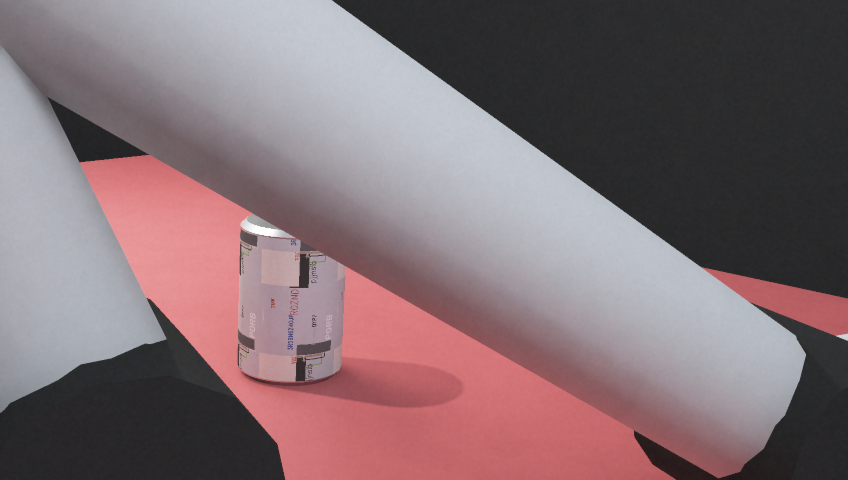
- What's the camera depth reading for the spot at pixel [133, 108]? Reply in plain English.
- Looking through the camera, the spot at pixel [133, 108] is about 0.311 m away.
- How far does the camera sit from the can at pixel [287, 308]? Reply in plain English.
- Along the camera's viewing axis, the can at pixel [287, 308] is 0.740 m out.
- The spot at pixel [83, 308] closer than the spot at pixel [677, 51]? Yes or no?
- yes
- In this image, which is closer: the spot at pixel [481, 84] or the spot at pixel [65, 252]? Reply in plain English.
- In the depth comparison of the spot at pixel [481, 84] and the spot at pixel [65, 252], the closer one is the spot at pixel [65, 252].
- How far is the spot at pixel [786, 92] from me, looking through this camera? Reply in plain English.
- Relative to the camera, the spot at pixel [786, 92] sits at a depth of 3.458 m.
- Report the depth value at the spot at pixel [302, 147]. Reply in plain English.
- The distance from the camera to the spot at pixel [302, 147] is 0.327 m.
